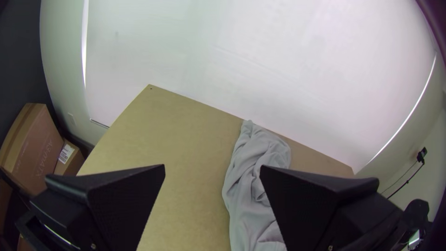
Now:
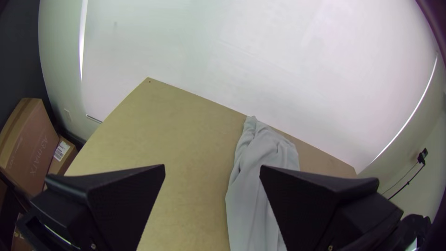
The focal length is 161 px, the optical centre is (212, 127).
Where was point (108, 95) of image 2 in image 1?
[111, 101]
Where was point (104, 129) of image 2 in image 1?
[110, 136]
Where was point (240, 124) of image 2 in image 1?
[238, 127]
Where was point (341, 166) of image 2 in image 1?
[338, 165]
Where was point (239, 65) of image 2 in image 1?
[236, 72]
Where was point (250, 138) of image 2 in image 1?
[246, 141]
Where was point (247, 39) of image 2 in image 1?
[242, 46]
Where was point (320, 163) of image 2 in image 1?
[316, 163]
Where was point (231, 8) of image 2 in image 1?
[226, 17]
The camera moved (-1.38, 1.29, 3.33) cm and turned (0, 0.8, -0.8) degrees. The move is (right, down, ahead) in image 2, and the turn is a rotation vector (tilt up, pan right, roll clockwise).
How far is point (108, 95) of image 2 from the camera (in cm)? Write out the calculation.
In image 1: (111, 101)
Lens distortion: too large to triangulate
Depth by eye ≈ 63.1 cm
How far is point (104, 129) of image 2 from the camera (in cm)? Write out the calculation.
In image 1: (110, 136)
Lens distortion: too large to triangulate
Depth by eye ≈ 34.0 cm
